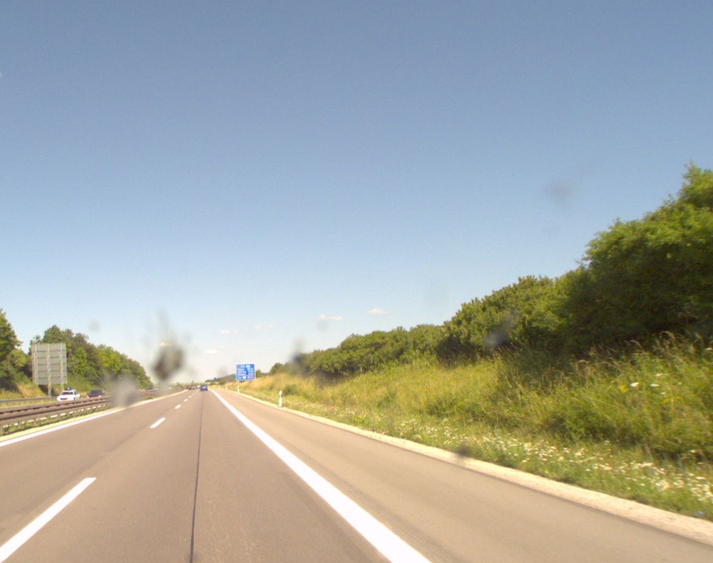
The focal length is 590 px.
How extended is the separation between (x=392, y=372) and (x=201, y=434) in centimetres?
1765

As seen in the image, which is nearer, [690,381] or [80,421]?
[690,381]

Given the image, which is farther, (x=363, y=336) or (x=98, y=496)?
(x=363, y=336)

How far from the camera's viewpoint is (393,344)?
38.0 meters

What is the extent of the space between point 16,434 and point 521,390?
50.6 ft

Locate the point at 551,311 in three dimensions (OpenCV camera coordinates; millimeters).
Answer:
(5310, 1019, 19365)

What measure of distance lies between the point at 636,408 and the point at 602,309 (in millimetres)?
4454

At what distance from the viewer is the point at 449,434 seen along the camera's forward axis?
16972 millimetres

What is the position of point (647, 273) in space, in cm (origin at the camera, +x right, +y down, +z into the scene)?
(635, -1, 1617)

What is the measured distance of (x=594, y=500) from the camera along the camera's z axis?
325 inches

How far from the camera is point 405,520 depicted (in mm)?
6537

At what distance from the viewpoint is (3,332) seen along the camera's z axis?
58.1m

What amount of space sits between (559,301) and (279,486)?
484 inches

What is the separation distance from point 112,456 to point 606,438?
9.97 metres

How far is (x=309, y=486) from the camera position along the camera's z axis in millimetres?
8493

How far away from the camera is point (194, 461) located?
35.7 ft

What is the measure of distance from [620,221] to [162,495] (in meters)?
13.2

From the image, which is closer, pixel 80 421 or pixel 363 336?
pixel 80 421

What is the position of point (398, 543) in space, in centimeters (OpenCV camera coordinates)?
(38, 242, 559)

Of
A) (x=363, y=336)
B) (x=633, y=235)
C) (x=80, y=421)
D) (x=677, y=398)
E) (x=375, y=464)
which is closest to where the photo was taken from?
(x=375, y=464)

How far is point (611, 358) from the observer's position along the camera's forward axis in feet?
58.2

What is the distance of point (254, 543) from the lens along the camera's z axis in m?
5.37

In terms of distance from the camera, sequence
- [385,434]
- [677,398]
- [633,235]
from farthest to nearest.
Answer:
[385,434], [633,235], [677,398]
